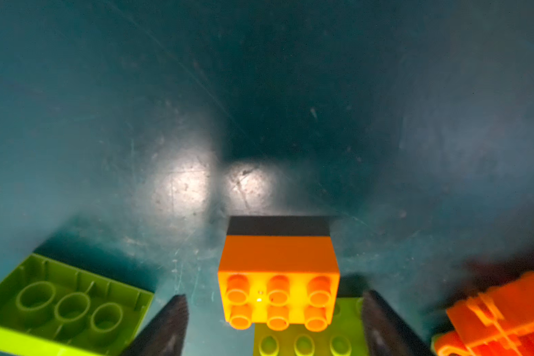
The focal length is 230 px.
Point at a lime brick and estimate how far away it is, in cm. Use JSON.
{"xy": [61, 316], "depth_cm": 10.7}
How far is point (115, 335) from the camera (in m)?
0.11
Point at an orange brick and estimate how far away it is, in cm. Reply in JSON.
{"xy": [277, 273], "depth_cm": 9.1}
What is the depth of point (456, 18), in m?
0.07
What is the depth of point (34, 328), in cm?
10.0
